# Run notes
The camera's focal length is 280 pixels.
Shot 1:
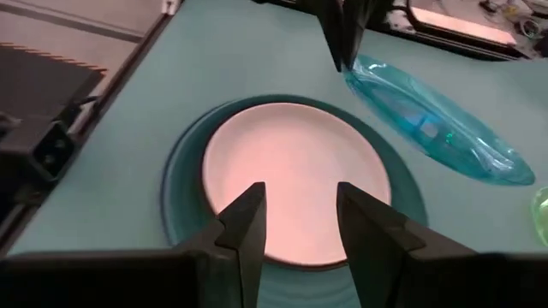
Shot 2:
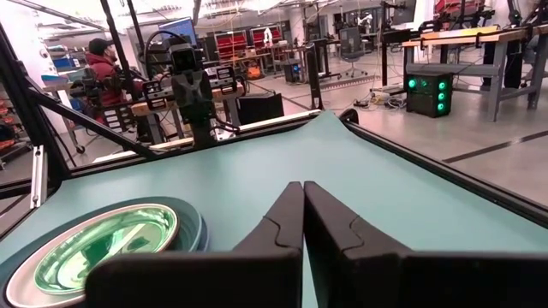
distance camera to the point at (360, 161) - 0.525 metres
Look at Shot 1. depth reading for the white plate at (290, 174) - 0.285 metres
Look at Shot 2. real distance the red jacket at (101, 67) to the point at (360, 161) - 2.308 metres
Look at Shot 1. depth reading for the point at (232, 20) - 0.471 metres
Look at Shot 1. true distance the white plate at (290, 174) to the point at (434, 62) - 0.419 metres
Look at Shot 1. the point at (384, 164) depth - 0.304 metres
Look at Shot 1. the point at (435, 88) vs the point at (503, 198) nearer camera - The point at (503, 198)
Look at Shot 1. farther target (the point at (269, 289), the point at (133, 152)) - The point at (133, 152)
